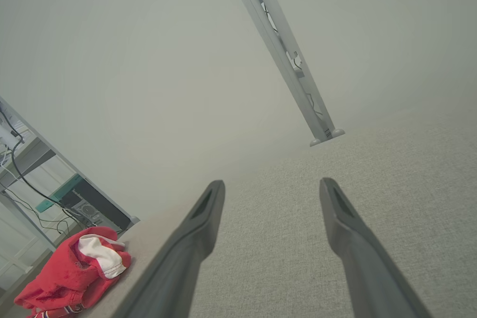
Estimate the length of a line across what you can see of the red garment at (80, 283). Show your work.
True size ≈ 11.3 cm
Opposite edges: (51, 255), (98, 300)
Apparent size = √((98 - 51)² + (300 - 255)²) = 65 px
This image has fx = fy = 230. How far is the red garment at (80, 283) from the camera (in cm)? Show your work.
Distance = focal length · true size / apparent size = 230 · 11.3 / 65 = 40.0 cm
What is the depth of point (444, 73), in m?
0.58
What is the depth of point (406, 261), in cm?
19.3
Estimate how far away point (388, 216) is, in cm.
23.6
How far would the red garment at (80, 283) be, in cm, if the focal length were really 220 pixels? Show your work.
Distance = focal length · true size / apparent size = 220 · 11.3 / 65 = 38.2 cm
